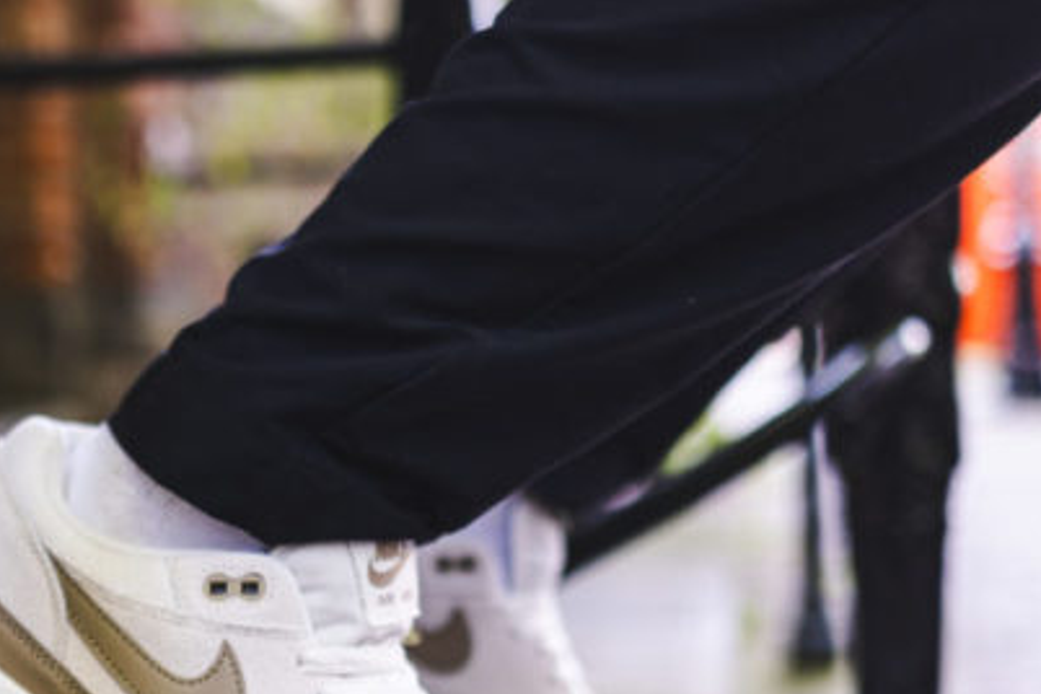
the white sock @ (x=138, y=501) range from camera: 822 mm.
